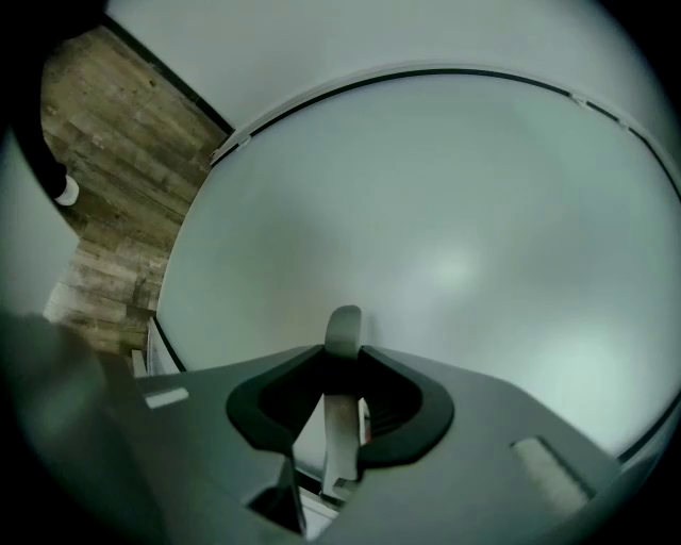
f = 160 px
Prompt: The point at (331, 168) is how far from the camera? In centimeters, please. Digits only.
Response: 22.4

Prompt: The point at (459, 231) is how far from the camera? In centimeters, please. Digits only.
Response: 13.7

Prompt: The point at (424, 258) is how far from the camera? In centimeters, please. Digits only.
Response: 14.1

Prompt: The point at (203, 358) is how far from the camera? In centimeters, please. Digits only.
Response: 18.7

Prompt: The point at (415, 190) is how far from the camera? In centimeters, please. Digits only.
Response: 16.7

